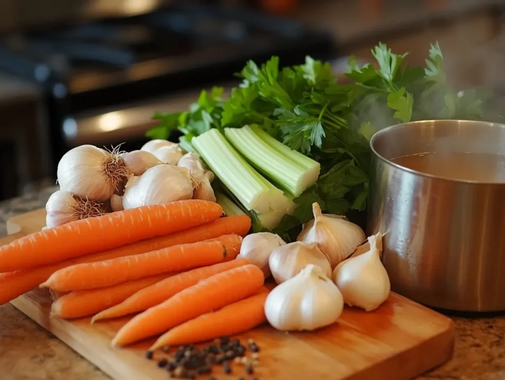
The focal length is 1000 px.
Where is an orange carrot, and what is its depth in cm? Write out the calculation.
Position in the image: (135, 267)
Opposite edges: (40, 285), (225, 250)
Span in pixels = √((225 - 40)² + (285 - 250)²) = 188 px
Actual span ≈ 13.0 cm
Distance from the camera = focal length × actual span / span in pixels = 1000 × 13.0 / 188 = 69.1 cm
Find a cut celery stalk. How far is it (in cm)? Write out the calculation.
Position in the image: (238, 174)
Opposite edges: (198, 135), (284, 212)
Span in pixels = √((284 - 198)² + (212 - 135)²) = 115 px
Actual span ≈ 8.9 cm
Distance from the camera = focal length × actual span / span in pixels = 1000 × 8.9 / 115 = 77.4 cm
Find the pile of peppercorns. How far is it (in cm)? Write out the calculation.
Position in the image: (209, 359)
Opposite edges: (147, 358), (257, 354)
Span in pixels = √((257 - 147)² + (358 - 354)²) = 110 px
Actual span ≈ 6.9 cm
Distance from the camera = focal length × actual span / span in pixels = 1000 × 6.9 / 110 = 62.7 cm
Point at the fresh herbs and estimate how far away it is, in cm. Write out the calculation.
Position in the image: (329, 117)
Opposite edges: (147, 134), (483, 99)
Span in pixels = √((483 - 147)² + (134 - 99)²) = 338 px
Actual span ≈ 26.4 cm
Distance from the camera = focal length × actual span / span in pixels = 1000 × 26.4 / 338 = 78.1 cm
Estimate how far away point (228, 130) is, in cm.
81.4
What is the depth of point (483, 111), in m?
0.795
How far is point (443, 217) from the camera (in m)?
0.660
